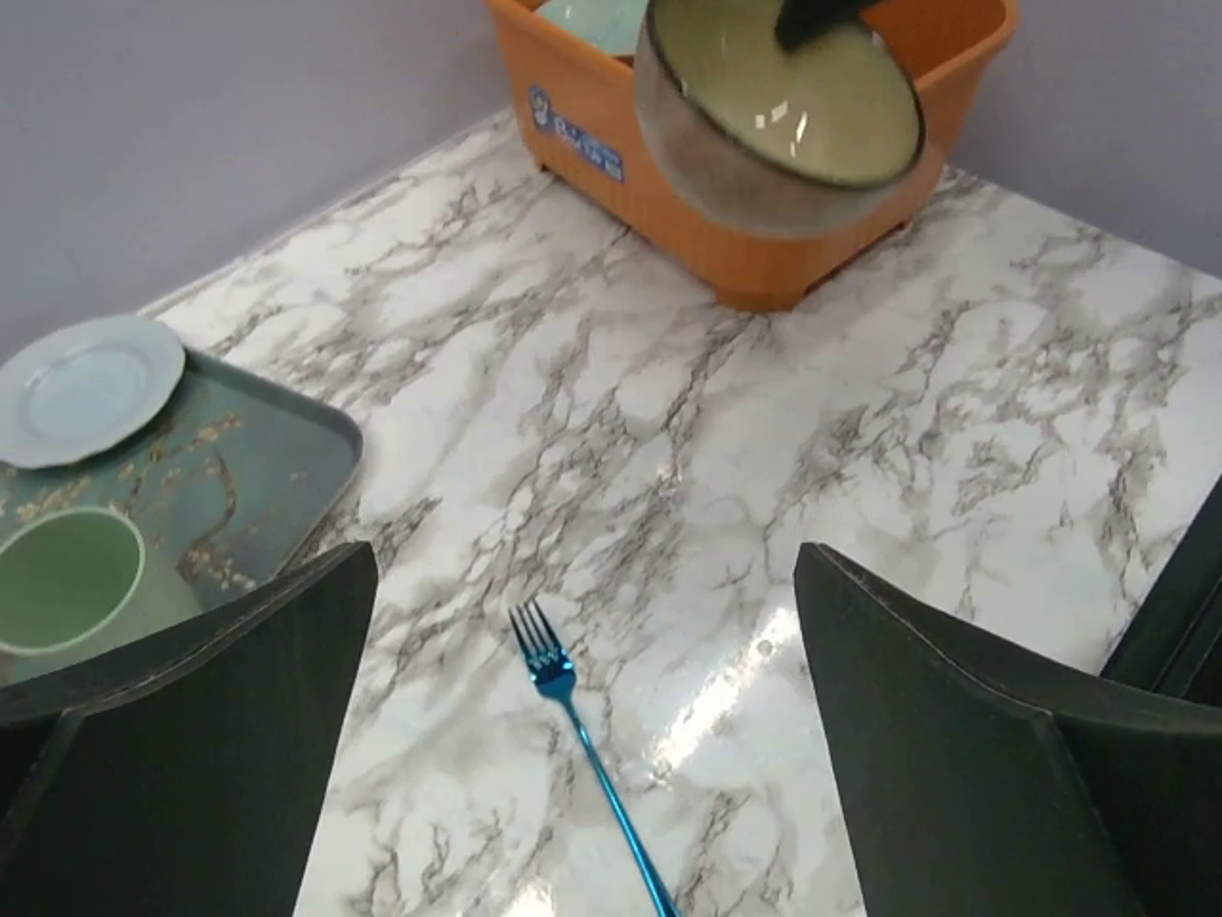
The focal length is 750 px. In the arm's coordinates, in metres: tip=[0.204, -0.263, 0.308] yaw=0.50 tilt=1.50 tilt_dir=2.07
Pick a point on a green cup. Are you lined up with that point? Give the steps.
Green cup: at (86, 587)
Where the gripper would land, going straight down: (627, 833)
Error right in the image ≈ -0.293 m
Error up in the image ≈ 0.114 m
Image right, in the arm's axes = (cos(yaw), sin(yaw)) = (cos(0.50), sin(0.50)) = (0.878, 0.479)
Image up, in the arm's axes = (-sin(yaw), cos(yaw)) = (-0.479, 0.878)
Move = error right × image right + error up × image up = -0.293 × (0.878, 0.479) + 0.114 × (-0.479, 0.878) = (-0.312, -0.040) m
Goal = tip + move = (0.204, -0.263) + (-0.312, -0.040) = (-0.108, -0.303) m
Distance to move = √((-0.312)² + (-0.040)²) = 0.315 m
Lined up (within 0.02 m)? 0.315 ≥ 0.02, so no
